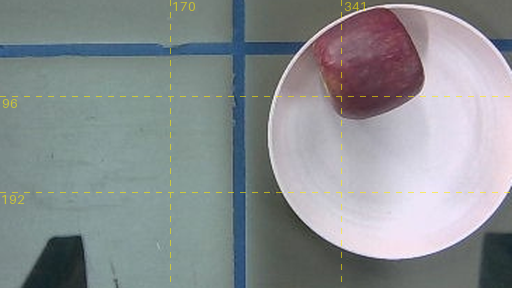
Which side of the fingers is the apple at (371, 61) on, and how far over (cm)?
right 7.4
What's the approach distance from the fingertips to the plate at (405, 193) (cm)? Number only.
35.6
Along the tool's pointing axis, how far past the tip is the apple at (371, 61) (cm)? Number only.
29.4
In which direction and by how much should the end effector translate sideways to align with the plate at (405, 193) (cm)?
right 11.8
